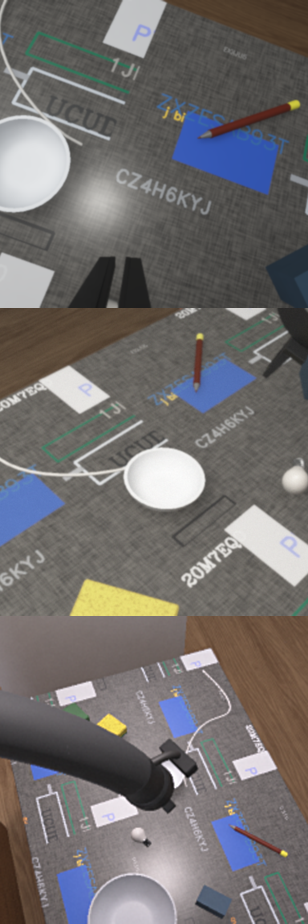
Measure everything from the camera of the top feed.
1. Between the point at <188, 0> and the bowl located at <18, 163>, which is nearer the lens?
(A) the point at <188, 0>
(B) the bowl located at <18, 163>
B
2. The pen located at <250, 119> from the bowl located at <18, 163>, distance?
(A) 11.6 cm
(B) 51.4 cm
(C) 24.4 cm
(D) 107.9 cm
C
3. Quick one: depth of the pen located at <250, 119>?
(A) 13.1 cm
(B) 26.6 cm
B
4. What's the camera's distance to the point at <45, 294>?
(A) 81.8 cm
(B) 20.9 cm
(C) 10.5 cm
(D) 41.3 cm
B
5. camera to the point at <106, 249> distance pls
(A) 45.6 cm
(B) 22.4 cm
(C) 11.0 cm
B
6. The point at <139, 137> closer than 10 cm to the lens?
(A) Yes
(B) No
B
